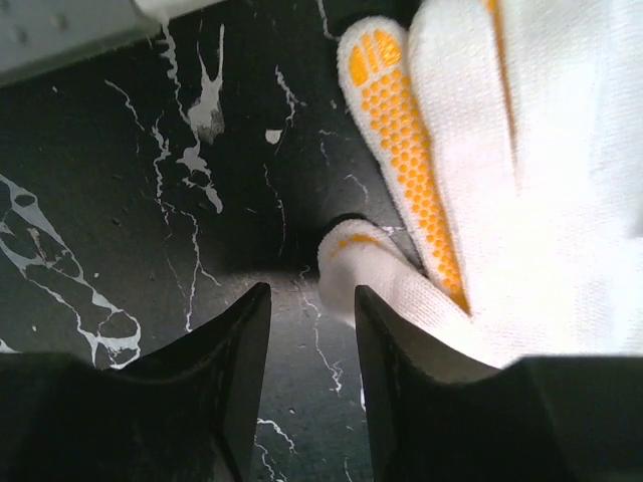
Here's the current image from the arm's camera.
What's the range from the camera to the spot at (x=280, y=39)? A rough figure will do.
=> It's 13 cm away.
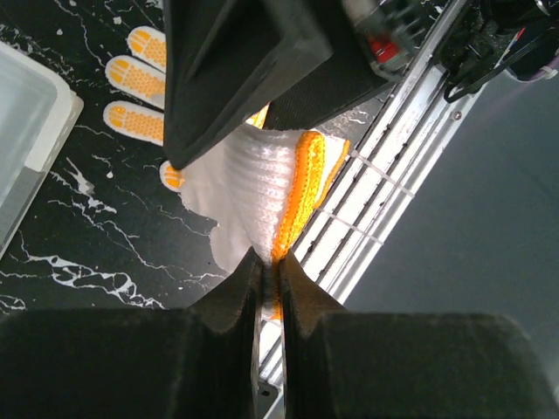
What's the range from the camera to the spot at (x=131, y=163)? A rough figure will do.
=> It's 32 cm away.
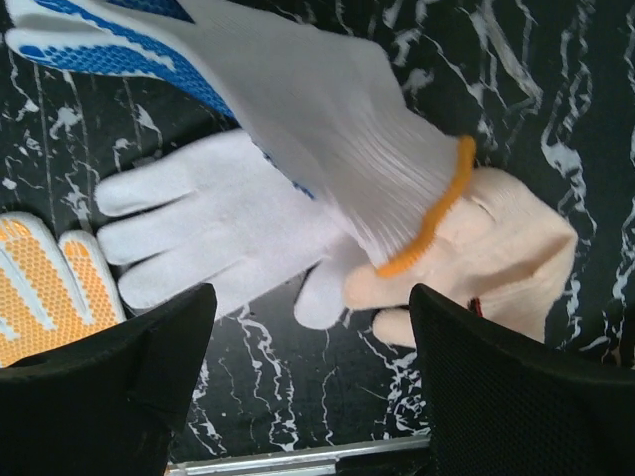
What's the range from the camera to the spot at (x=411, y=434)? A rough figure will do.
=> It's 33 cm away.
